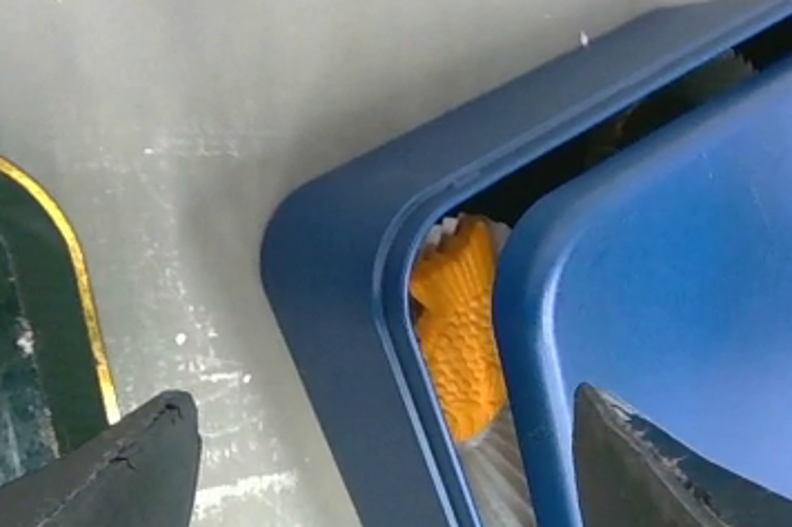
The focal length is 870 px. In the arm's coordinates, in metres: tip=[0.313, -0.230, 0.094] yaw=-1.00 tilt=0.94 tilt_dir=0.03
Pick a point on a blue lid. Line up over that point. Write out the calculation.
Blue lid: pixel (728, 276)
Where the gripper would land: (202, 350)
Error right in the image ≈ 0.102 m
Error up in the image ≈ 0.018 m
Image right, in the arm's axes = (cos(yaw), sin(yaw)) = (cos(-1.00), sin(-1.00)) = (0.540, -0.841)
Image up, in the arm's axes = (-sin(yaw), cos(yaw)) = (0.841, 0.540)
Move = error right * image right + error up * image up = 0.102 * (0.540, -0.841) + 0.018 * (0.841, 0.540) = (0.070, -0.076) m
New position = tip + move = (0.313, -0.230) + (0.070, -0.076) = (0.383, -0.306) m
Length of the move = sqrt(0.070^2 + (-0.076)^2) = 0.103 m
Lined up to begin with (within 0.02 m)? 0.103 >= 0.02, so no
